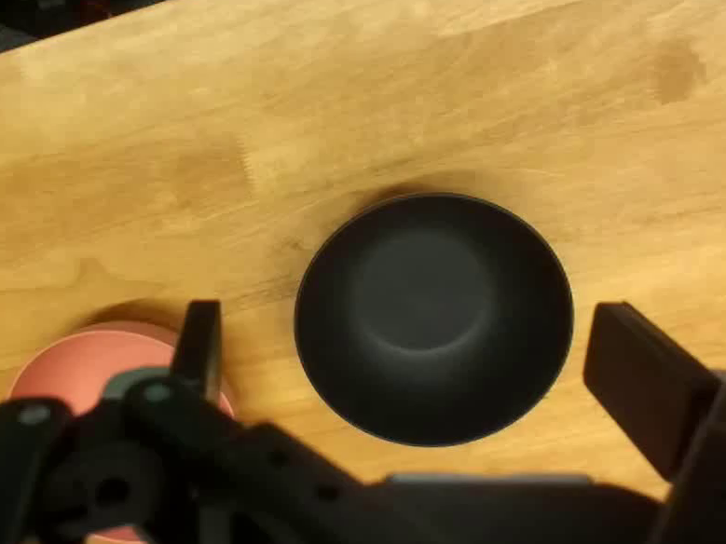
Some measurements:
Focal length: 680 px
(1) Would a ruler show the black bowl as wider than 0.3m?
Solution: no
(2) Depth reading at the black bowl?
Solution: 0.482m
